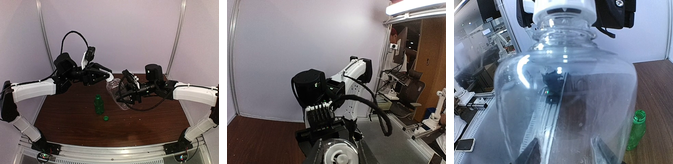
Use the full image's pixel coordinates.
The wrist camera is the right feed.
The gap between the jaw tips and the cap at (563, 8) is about 99 millimeters.
